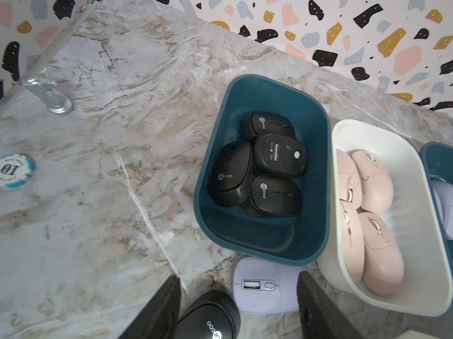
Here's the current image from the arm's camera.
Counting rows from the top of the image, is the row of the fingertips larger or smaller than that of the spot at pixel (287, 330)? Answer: smaller
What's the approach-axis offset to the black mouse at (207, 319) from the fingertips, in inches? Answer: 2.0 inches
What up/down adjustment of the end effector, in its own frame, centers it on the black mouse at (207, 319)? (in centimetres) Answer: down by 12.7 centimetres
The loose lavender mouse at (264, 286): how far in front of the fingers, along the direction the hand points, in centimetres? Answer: 7.9 centimetres
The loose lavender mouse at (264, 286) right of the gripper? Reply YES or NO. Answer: YES
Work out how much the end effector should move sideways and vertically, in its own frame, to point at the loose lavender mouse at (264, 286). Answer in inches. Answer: right by 1.3 inches, down by 4.6 inches
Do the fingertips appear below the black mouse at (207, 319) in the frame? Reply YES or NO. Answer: NO
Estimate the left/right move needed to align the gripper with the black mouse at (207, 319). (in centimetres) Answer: left by 2.9 centimetres
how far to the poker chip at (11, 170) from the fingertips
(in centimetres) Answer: 30.8 centimetres
